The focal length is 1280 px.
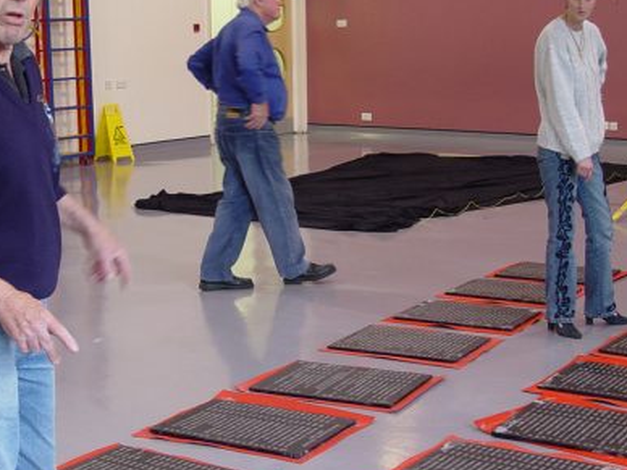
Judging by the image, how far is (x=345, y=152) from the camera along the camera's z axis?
518 inches

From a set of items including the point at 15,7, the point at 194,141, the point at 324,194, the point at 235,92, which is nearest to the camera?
the point at 15,7

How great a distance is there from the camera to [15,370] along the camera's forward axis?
8.05ft

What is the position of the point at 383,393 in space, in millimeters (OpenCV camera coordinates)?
(260, 586, 4702)

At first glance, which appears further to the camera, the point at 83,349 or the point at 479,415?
the point at 83,349

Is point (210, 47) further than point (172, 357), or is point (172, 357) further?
point (210, 47)

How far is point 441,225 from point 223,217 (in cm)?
238

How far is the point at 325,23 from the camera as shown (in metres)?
15.4

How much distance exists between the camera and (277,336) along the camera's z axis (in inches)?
223

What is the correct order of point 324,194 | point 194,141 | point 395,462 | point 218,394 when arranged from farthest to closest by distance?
point 194,141 → point 324,194 → point 218,394 → point 395,462

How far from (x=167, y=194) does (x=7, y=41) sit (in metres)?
7.53

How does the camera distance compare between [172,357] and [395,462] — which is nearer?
[395,462]

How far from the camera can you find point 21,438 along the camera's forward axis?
2.59 metres

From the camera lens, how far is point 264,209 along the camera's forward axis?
649 centimetres

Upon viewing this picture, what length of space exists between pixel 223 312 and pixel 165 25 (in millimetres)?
7860

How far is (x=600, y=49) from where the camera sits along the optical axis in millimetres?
5409

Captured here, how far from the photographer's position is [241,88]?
634 centimetres

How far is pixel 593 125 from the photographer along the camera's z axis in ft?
17.4

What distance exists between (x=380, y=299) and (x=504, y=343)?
104cm

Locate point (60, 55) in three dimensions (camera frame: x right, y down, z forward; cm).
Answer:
(-245, -174, 1254)

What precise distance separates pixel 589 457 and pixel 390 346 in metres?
1.50

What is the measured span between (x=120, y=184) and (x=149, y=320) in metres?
5.18

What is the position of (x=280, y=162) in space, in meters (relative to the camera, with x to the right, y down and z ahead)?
(-0.17, -0.37, 6.52)
